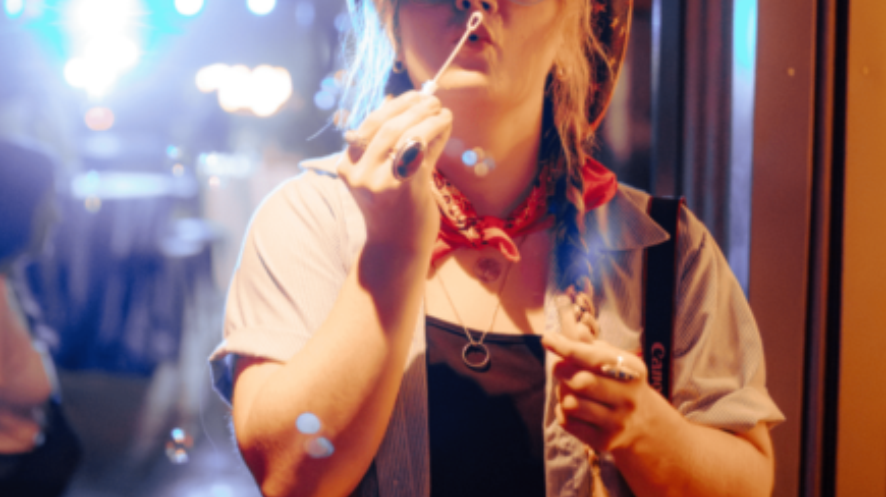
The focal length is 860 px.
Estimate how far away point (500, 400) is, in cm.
80.0
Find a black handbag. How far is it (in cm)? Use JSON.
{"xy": [21, 469], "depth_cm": 142.5}
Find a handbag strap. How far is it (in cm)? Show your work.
Location: (660, 292)
Opposite edges: (656, 390), (665, 198)
Size in pixels = sqrt((665 - 656)^2 + (390 - 198)^2) = 192 px
True size: about 18.7 cm
Distance from the camera = focal length * true size / size in pixels = 860 * 18.7 / 192 = 83.8 cm
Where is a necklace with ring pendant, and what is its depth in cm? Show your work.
Location: (471, 343)
Opposite edges: (471, 367), (487, 259)
Size in pixels = sqrt((487 - 471)^2 + (367 - 259)^2) = 109 px
True size: about 10.3 cm
Distance from the camera = focal length * true size / size in pixels = 860 * 10.3 / 109 = 81.3 cm
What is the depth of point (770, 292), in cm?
112.1
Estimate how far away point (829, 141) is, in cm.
111.8
